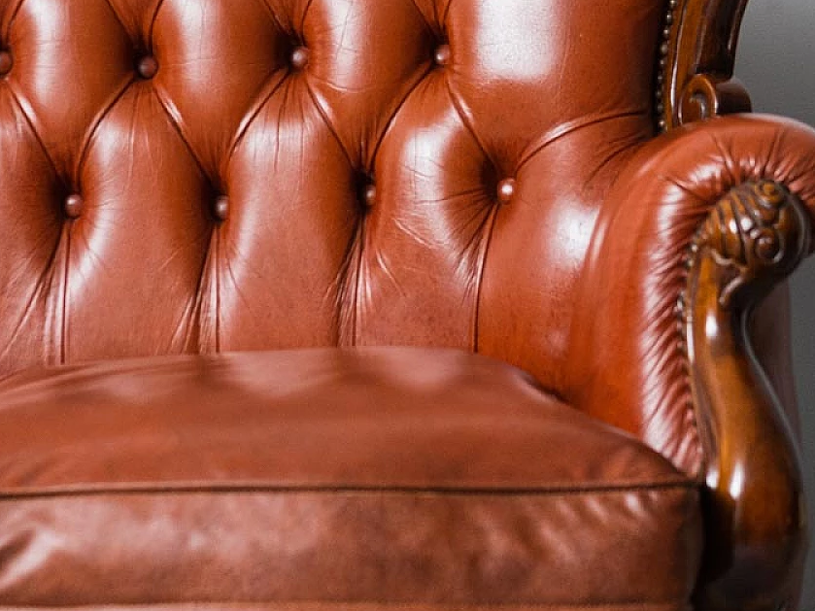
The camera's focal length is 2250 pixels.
(1) Compute the depth of the second leather seat cushion at (271, 516) in camera coordinates.
Solution: 4.6 ft, roughly.
(2) How much larger is the depth of point (185, 244) than that of the rolled leather arm at (700, 334)?
Solution: The gap is 1.2 ft.
(3) Tell me the distance from the camera to the leather arm padding.
Solution: Depth: 5.2 ft.
(4) Distance of point (482, 192) from the lens?
Solution: Estimated at 6.3 ft.
